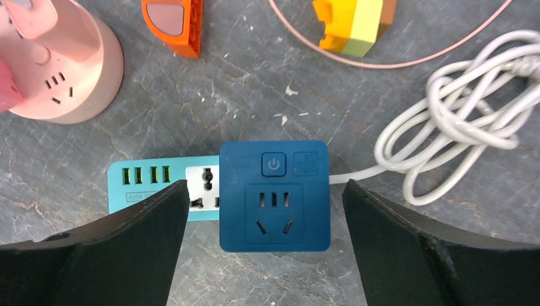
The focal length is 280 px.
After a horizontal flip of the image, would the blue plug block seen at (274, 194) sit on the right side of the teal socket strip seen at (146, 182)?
no

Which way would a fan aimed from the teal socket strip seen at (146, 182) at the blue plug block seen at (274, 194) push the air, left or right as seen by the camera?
right

